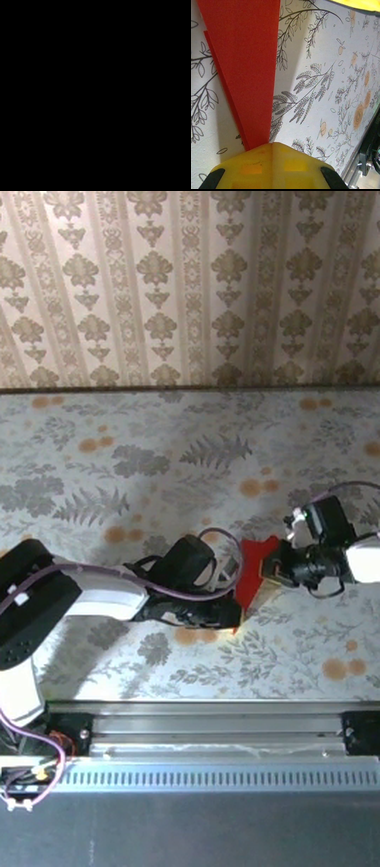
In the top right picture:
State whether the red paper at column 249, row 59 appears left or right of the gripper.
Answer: Going by the photo, left.
